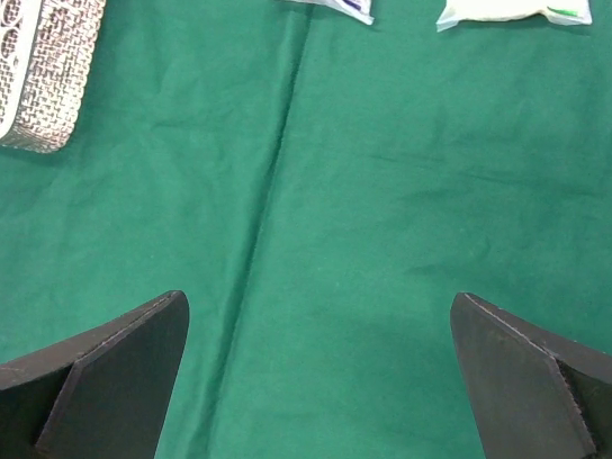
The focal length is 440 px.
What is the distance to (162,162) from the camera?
36.1 centimetres

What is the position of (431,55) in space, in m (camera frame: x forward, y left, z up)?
(0.306, -0.087, 0.120)

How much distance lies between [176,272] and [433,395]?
0.213m

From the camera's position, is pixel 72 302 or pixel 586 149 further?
pixel 72 302

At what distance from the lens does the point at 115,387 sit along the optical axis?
0.099m

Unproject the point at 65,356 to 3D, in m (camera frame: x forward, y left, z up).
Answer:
(0.089, 0.048, -0.025)

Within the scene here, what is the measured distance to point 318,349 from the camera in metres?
0.318

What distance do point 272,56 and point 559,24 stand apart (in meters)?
0.198

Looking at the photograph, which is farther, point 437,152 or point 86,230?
point 86,230

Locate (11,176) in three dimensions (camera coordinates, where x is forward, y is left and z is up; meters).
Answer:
(0.403, 0.264, 0.048)

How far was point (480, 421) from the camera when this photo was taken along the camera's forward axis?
11.8cm

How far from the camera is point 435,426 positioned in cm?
29.4

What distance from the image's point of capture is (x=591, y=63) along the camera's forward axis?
27.7 cm

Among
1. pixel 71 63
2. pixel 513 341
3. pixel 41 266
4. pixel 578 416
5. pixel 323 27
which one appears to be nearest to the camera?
pixel 578 416

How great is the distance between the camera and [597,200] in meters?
0.273

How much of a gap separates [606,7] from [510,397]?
0.956ft

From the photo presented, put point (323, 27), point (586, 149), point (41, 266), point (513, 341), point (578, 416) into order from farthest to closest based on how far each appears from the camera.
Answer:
point (41, 266)
point (323, 27)
point (586, 149)
point (513, 341)
point (578, 416)

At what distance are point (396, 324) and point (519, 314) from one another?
8.0 cm

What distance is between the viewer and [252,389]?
1.086 ft

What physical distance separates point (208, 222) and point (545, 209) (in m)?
0.240

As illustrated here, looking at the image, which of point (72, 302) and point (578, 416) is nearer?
point (578, 416)

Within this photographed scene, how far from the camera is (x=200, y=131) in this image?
352 mm

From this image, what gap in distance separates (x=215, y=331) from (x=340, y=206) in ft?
0.441
